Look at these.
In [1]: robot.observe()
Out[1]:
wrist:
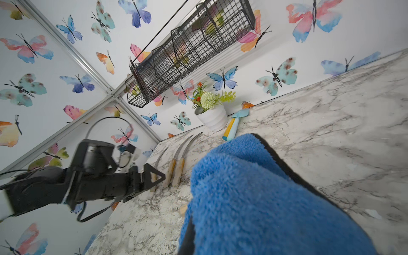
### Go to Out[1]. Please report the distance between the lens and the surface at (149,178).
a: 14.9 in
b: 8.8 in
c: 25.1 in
a

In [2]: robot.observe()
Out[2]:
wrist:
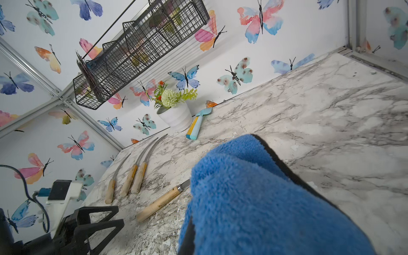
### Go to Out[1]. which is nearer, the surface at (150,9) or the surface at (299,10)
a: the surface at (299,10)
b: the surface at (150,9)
a

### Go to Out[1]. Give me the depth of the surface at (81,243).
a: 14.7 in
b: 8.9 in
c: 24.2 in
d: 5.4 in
c

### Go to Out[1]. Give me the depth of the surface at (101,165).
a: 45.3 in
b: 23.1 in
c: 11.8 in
c

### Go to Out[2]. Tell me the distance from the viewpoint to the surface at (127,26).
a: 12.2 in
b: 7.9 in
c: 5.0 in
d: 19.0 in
d

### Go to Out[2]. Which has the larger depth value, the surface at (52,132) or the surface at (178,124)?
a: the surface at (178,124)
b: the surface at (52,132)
b

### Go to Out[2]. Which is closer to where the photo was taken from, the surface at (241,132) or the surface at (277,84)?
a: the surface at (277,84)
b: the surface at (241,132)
b

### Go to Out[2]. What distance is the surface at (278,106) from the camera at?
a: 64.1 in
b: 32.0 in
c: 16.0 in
c

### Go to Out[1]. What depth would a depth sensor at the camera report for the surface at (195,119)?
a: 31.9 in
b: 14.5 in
a

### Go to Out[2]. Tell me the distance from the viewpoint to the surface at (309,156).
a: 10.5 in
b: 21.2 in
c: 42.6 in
a

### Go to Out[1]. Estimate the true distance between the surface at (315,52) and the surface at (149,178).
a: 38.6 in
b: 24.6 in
b

